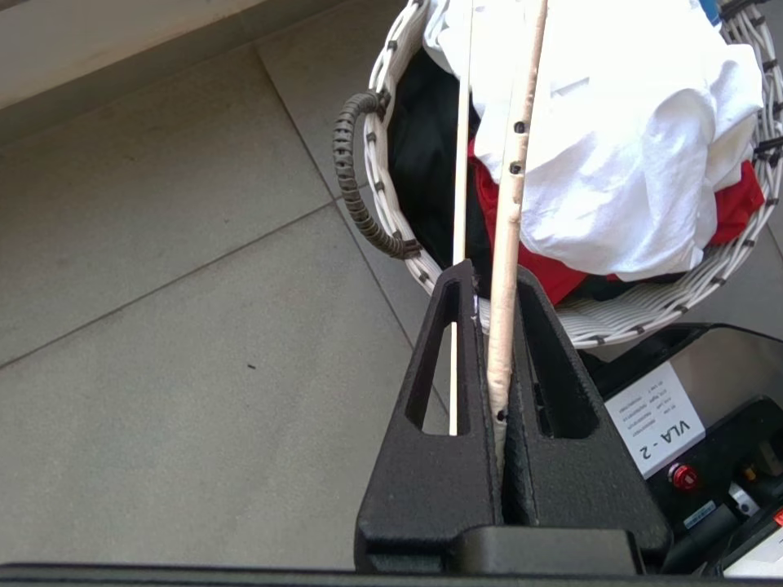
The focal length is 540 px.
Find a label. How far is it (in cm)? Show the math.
Location: (652, 412)
Opposite edges: (634, 383), (678, 455)
Apparent size = √((678 − 634)² + (455 − 383)²) = 84 px
True size ≈ 9.1 cm
Distance = focal length × true size / apparent size = 540 × 9.1 / 84 = 58.5 cm
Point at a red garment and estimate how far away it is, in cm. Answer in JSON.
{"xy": [740, 198], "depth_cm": 44.2}
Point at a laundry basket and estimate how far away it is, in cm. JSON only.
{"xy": [602, 323], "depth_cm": 47.8}
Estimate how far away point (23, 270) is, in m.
0.652
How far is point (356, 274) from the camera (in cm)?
73.1
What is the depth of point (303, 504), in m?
0.723
